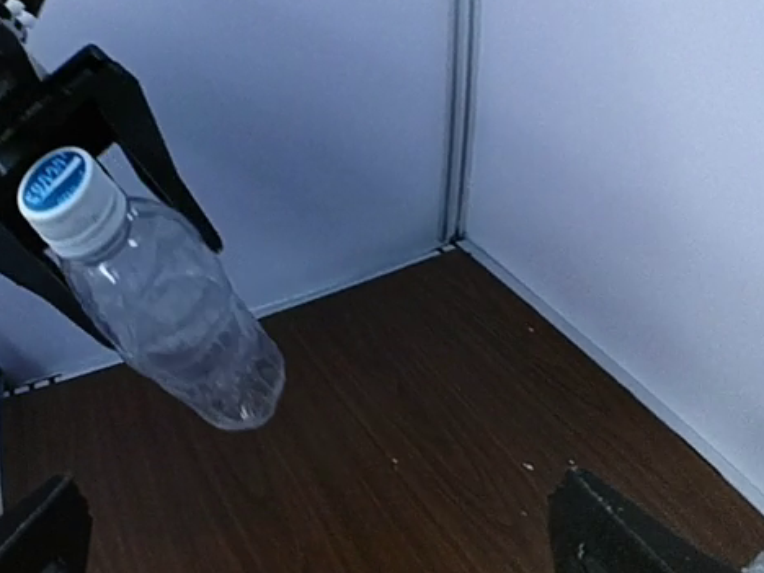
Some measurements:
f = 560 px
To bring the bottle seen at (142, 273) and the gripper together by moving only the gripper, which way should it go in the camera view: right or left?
left
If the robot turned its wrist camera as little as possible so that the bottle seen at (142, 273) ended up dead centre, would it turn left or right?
left
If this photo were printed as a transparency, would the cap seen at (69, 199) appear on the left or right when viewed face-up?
left
